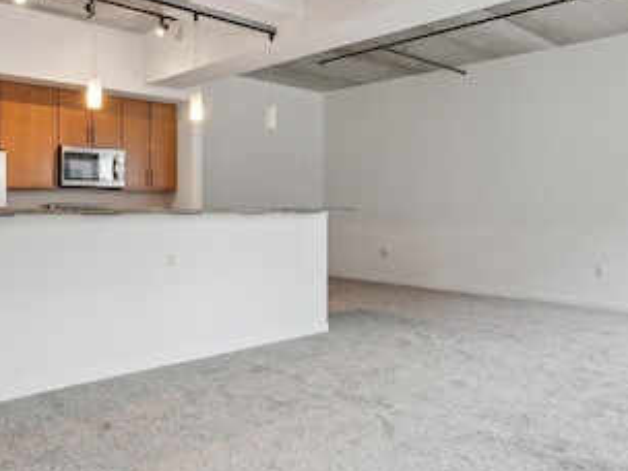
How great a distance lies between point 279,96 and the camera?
373 inches

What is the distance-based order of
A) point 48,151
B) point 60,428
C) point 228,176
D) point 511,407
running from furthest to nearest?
point 228,176
point 48,151
point 511,407
point 60,428

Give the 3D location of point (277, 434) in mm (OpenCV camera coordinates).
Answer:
(-208, 1031, 3051)

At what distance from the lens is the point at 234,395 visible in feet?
11.9

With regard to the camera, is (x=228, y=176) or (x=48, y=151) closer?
(x=48, y=151)

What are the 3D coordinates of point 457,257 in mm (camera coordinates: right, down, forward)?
(1966, 295, 8697)

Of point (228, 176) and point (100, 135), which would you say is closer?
point (100, 135)

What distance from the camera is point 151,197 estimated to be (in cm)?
721

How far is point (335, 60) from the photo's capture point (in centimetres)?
800

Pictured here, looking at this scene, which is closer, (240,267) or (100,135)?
(240,267)

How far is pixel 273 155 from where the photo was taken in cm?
934

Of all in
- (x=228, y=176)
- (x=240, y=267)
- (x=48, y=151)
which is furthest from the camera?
(x=228, y=176)

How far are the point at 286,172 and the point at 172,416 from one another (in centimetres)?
665

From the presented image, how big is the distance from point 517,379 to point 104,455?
9.44 ft

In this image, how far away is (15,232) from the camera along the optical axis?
3410 mm

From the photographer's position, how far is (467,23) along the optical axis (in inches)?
256

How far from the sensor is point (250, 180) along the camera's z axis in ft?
29.6

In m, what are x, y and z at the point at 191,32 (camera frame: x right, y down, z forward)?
(-1.28, -2.08, 5.76)

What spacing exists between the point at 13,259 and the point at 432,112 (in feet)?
22.3

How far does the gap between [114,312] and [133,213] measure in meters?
0.72

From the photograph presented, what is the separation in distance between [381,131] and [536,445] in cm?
685

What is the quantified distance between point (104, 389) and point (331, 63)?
19.4ft

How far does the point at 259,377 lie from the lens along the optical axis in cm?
404
